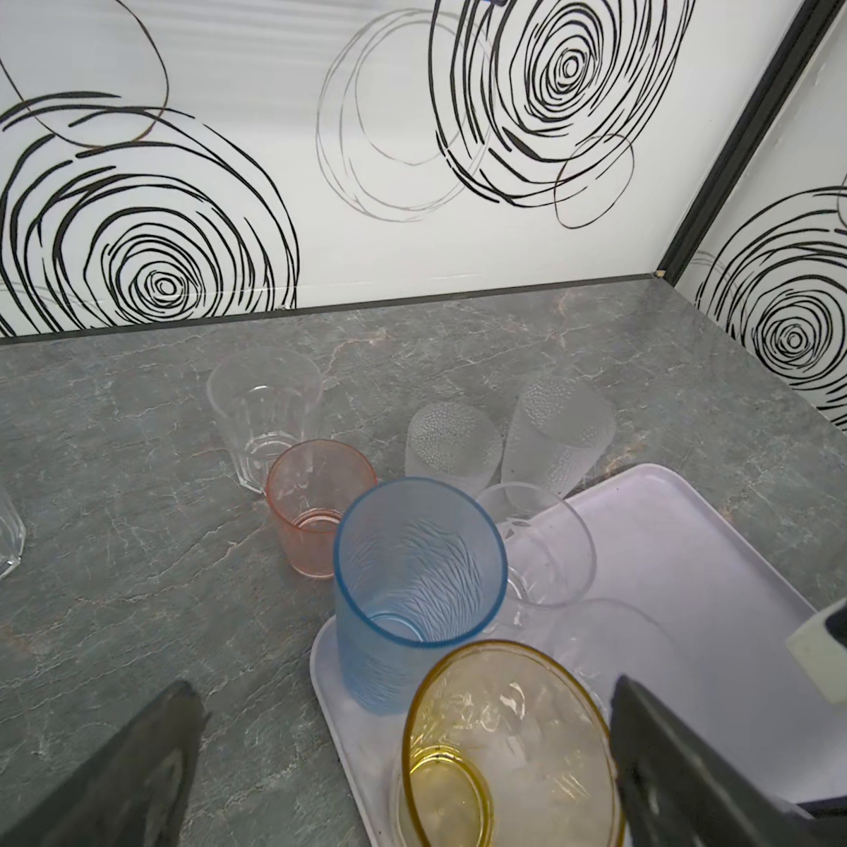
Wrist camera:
(1) Is the tray at [681, 566] rightward of where the gripper currently is? True or false?
Solution: True.
(2) How far must the end effector move forward until its tips are level with the tray at [681, 566]?
Solution: 25.2 centimeters.
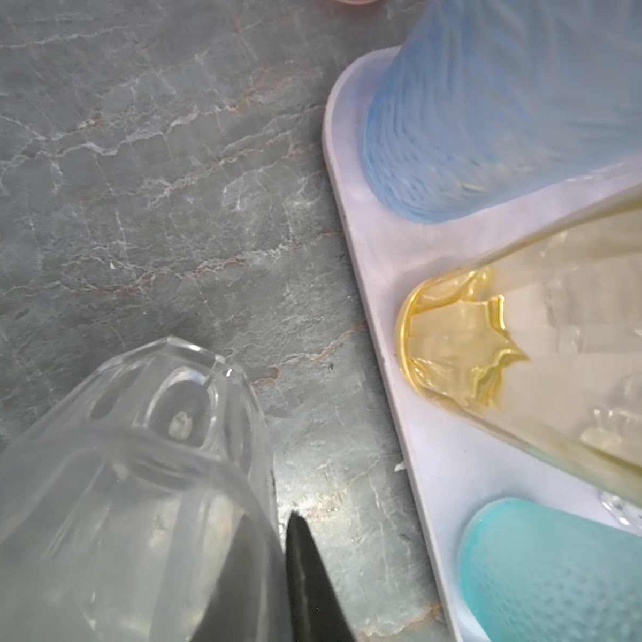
(3) Is the tray at [467, 469] rightward of where the gripper currently is? True or false?
Solution: True.
(4) How far must the end effector move forward until its tips are level with the tray at [467, 469]?
Solution: 6.2 centimeters.
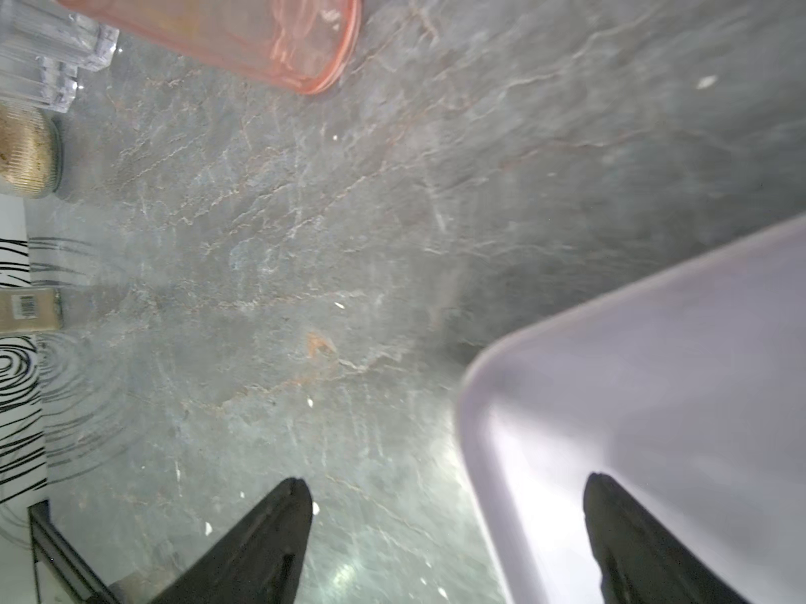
(5) Is the pale lilac plastic tray at [740, 382] rightward of where the gripper currently is? True or false?
Solution: True.
(6) How far must the end effector move forward until its tips are level with the pale lilac plastic tray at [740, 382]?
Solution: 0.8 centimeters.
